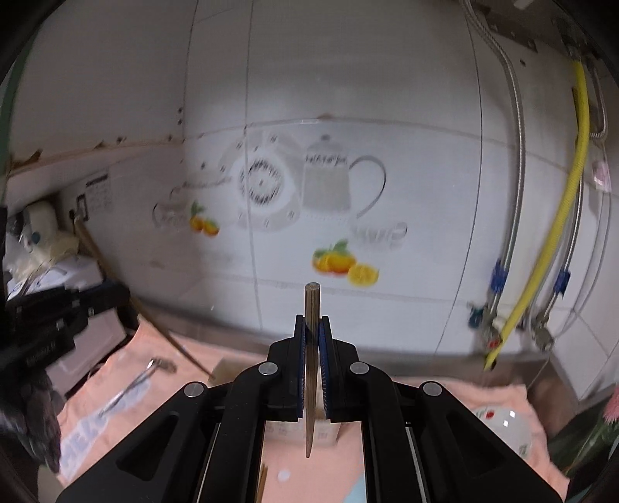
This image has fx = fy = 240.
<question>is point x=382, y=437 further away than 2 cm from cam</question>
<answer>yes</answer>
<question>Need depth of point x=179, y=98 from the camera.</question>
<answer>28.0 cm</answer>
<question>please estimate depth for point x=151, y=409</question>
<answer>33.4 cm</answer>
<question>How far back from the lens is point x=260, y=148?</question>
<answer>30.3 cm</answer>
<question>Between point x=397, y=74 and point x=469, y=207, which is nearer the lens?</question>
<answer>point x=397, y=74</answer>
<question>Where along the depth axis is point x=479, y=277, counting from the camera?</question>
<answer>29.5 cm</answer>
